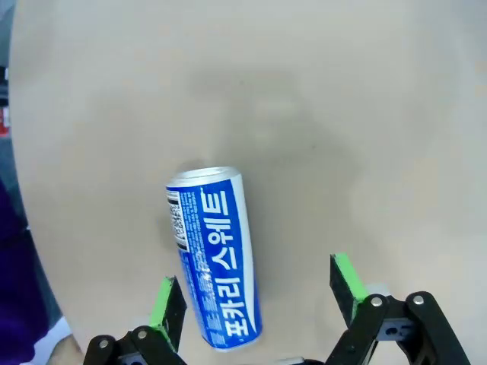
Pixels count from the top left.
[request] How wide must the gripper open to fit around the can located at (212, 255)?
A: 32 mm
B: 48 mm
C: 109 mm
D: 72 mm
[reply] B
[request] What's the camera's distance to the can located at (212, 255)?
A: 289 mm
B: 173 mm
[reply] B
